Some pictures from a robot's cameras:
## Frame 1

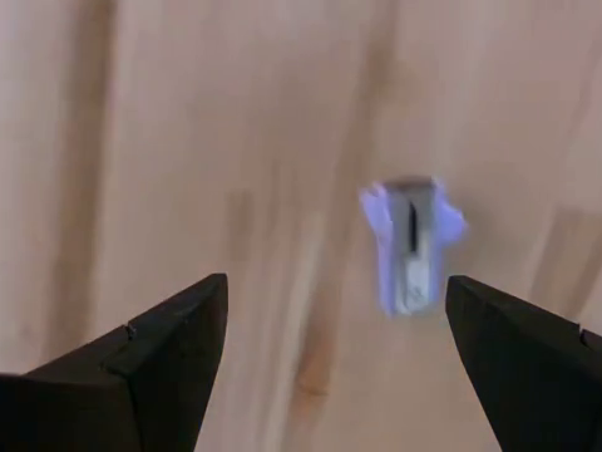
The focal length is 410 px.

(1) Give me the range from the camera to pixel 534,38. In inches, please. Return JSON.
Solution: {"result_in": 6.1}
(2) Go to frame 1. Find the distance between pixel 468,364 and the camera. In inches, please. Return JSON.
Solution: {"result_in": 3.8}
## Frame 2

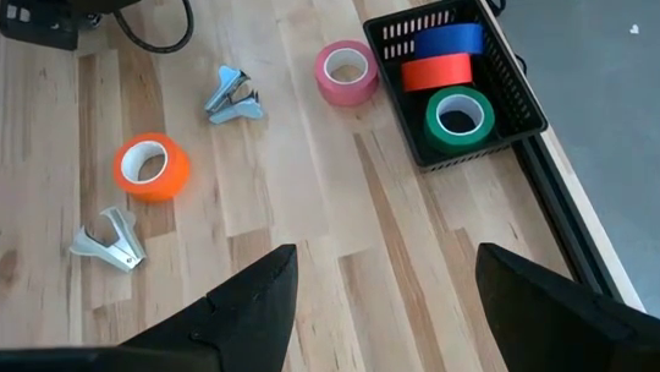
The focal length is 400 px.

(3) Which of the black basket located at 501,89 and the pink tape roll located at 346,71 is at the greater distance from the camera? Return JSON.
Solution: {"result": "pink tape roll"}
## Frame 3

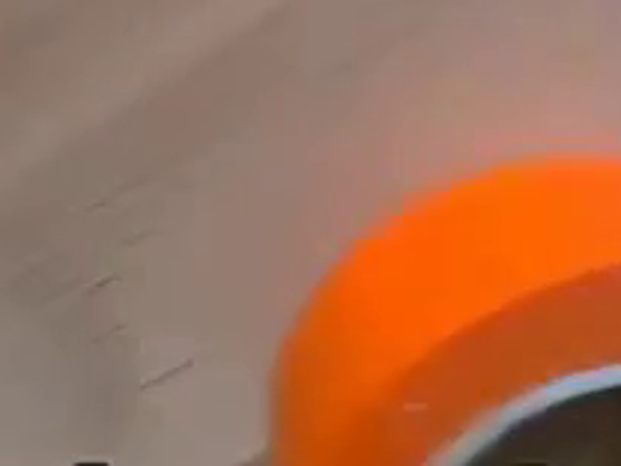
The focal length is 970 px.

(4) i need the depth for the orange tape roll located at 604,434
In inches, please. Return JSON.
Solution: {"result_in": 4.6}
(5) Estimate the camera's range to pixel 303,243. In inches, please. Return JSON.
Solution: {"result_in": 4.2}
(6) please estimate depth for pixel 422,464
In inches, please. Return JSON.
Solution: {"result_in": 3.5}
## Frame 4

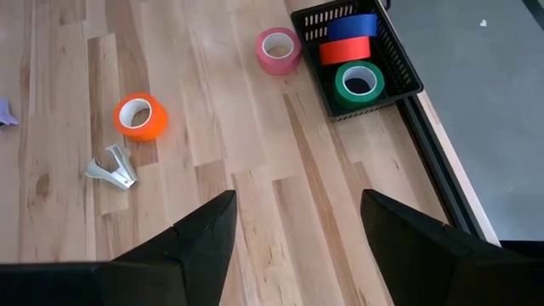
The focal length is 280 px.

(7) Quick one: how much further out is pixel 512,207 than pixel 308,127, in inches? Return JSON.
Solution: {"result_in": 29.2}
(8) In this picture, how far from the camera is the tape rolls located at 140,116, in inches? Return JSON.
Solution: {"result_in": 14.8}
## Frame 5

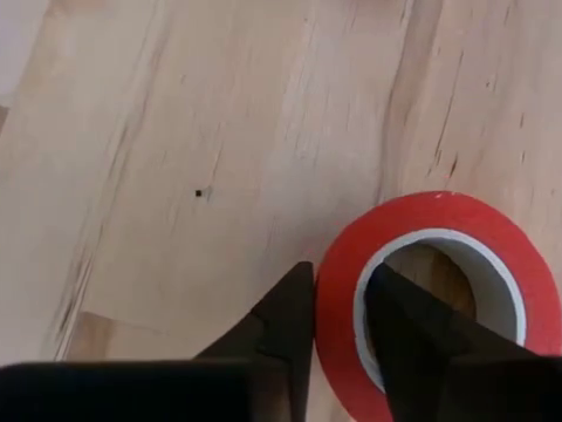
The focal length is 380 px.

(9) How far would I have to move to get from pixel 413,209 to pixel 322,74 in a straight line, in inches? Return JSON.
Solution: {"result_in": 1.9}
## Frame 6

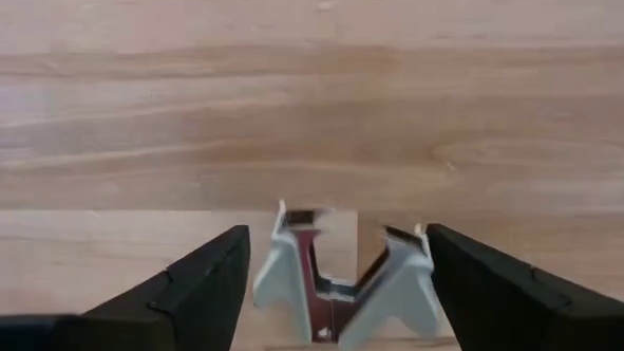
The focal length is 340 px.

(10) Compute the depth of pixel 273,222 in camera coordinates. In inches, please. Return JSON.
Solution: {"result_in": 4.9}
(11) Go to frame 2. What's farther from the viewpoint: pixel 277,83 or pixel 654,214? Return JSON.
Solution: {"result": "pixel 654,214"}
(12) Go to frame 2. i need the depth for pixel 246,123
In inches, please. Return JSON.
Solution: {"result_in": 15.8}
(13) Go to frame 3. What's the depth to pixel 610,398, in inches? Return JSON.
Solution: {"result_in": 4.5}
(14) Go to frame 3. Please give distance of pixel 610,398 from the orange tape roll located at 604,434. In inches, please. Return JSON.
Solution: {"result_in": 0.2}
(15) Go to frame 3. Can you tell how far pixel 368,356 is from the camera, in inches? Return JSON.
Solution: {"result_in": 3.5}
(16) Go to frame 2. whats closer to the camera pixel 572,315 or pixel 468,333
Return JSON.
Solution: {"result": "pixel 572,315"}
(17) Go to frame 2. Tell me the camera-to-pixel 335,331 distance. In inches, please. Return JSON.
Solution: {"result_in": 12.6}
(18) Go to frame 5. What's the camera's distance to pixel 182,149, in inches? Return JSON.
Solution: {"result_in": 4.3}
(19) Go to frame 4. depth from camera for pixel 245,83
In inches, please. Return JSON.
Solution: {"result_in": 15.2}
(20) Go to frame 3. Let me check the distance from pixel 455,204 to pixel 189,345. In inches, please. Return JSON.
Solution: {"result_in": 1.3}
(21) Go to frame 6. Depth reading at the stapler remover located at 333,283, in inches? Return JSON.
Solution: {"result_in": 4.8}
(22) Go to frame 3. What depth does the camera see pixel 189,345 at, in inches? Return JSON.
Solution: {"result_in": 4.3}
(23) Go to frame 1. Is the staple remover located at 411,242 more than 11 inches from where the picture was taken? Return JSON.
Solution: {"result": false}
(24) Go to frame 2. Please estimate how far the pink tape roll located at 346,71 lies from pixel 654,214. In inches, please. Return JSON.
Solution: {"result_in": 48.1}
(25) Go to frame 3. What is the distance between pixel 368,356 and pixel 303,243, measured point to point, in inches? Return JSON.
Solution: {"result_in": 0.8}
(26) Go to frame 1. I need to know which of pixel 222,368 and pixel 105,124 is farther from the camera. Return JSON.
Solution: {"result": "pixel 222,368"}
